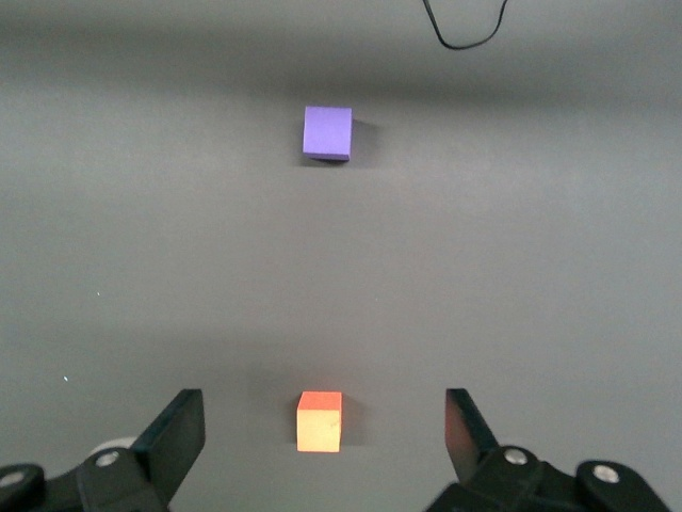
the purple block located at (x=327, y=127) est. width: 6.1 cm
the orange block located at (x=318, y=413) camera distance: 57.8 cm
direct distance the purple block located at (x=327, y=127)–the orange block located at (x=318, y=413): 39.0 cm
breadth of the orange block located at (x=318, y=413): 6.1 cm
